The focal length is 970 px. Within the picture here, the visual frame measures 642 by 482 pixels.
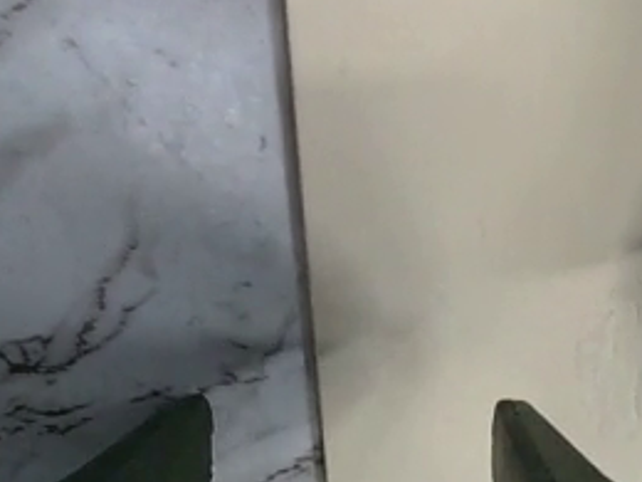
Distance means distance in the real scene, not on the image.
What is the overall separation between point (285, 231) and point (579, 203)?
6.6 centimetres

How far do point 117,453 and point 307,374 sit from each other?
50 mm

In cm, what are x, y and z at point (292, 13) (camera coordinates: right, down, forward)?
(-0.4, -3.1, 13.6)

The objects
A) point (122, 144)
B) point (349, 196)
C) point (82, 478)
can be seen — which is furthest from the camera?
point (349, 196)

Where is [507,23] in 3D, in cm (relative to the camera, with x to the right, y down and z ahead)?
(3.1, -3.6, 15.9)

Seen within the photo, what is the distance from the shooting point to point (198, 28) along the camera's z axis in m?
0.130

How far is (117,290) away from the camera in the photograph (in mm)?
137

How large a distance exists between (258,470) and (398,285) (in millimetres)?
40

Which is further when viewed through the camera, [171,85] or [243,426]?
[243,426]

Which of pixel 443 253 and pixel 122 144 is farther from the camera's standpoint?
pixel 443 253

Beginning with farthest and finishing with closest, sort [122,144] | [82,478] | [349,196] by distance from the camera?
1. [349,196]
2. [122,144]
3. [82,478]

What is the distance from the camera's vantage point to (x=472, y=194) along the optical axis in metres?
0.169

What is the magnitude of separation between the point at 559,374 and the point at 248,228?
0.088 meters

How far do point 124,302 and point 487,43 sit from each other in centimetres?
7.1

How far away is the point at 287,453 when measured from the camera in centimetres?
16.8

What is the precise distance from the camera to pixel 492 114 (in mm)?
165

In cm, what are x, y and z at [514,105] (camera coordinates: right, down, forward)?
(3.4, -2.3, 16.7)

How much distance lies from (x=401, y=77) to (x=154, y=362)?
0.057m

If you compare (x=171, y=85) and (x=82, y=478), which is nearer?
(x=82, y=478)

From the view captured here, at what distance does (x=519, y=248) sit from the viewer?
0.180 m

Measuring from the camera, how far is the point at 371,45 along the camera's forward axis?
0.479 feet

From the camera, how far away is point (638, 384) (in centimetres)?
22.1

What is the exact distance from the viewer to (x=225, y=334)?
15.1 centimetres
